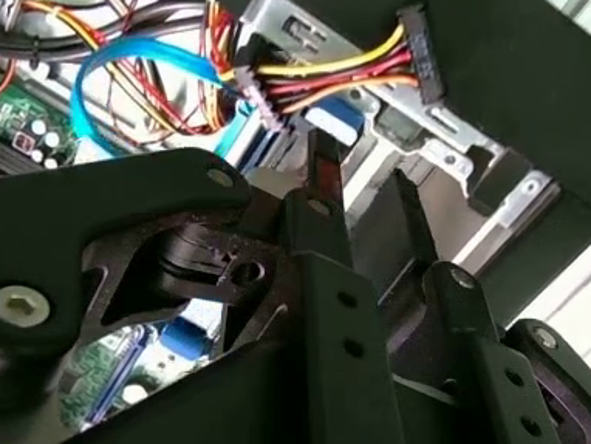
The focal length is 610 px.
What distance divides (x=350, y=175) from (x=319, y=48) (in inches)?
2.00

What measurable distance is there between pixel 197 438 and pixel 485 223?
5.54 inches

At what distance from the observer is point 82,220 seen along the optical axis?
0.283 ft

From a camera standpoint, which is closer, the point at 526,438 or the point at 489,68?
the point at 526,438

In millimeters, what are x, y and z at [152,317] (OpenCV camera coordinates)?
(-25, 17, 108)

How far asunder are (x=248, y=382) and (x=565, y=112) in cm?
12.5

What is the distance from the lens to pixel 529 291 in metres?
0.189

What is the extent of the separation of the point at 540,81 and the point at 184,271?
0.109 metres

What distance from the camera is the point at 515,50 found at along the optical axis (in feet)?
0.517

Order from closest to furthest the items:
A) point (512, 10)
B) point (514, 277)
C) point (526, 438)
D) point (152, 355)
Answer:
point (526, 438), point (512, 10), point (514, 277), point (152, 355)

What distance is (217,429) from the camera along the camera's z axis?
71 mm

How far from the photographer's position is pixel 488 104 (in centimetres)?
16.4

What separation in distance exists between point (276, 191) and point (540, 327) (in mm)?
60

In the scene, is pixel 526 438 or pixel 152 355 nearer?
pixel 526 438

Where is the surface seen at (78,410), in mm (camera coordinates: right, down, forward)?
(-163, 142, 462)

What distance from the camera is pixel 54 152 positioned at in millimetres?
363

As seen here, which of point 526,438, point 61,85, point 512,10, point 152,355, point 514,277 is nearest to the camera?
point 526,438

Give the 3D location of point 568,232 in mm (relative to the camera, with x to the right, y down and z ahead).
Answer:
(81, 3, 179)

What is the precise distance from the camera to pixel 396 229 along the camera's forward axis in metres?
0.141

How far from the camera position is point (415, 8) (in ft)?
0.464

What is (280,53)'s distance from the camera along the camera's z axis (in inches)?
6.78

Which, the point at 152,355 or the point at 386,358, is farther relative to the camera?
the point at 152,355
